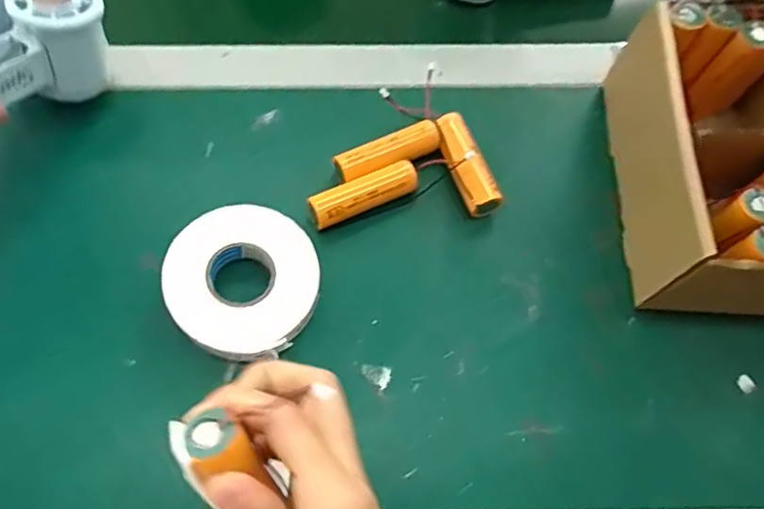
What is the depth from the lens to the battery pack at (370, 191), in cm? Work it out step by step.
Edges: (312, 216), (417, 172)
Real size parallel to the image plane ≈ 7.5 cm
Size in pixels = sqrt((417 - 312)^2 + (216 - 172)^2) = 114 px
Focal length ≈ 580 px
Distance from the camera = focal length * real size / size in pixels = 580 * 7.5 / 114 = 38.2 cm
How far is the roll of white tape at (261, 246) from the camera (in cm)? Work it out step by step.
Edges: (160, 283), (321, 283)
Real size parallel to the image plane ≈ 10.0 cm
Size in pixels = 321 - 160 = 161 px
Distance from the camera = focal length * real size / size in pixels = 580 * 10.0 / 161 = 36.0 cm
